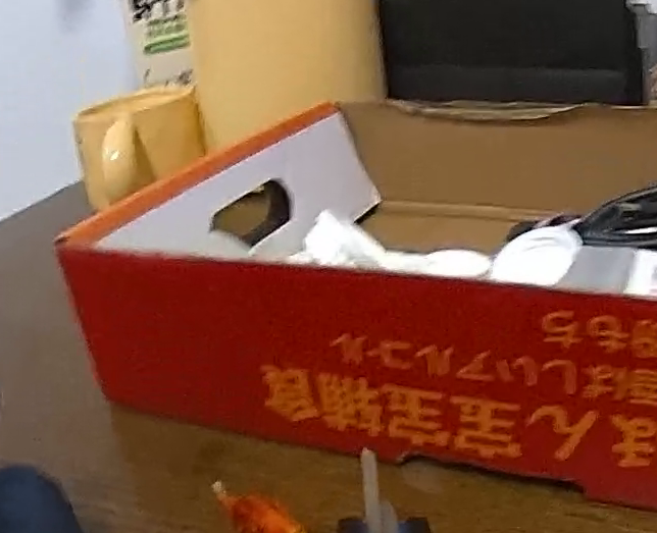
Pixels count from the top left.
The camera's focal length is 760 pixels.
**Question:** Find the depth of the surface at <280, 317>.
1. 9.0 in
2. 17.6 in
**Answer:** 1

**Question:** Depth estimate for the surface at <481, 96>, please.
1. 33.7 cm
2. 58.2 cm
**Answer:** 2

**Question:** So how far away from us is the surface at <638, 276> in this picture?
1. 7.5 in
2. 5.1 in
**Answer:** 1

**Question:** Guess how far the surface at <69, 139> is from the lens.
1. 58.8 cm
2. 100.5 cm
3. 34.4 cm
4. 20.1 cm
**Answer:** 2

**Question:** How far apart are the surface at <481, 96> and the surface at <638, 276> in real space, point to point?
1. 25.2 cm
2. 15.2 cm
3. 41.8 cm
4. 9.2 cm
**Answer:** 3

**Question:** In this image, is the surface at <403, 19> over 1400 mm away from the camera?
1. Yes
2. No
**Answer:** 2

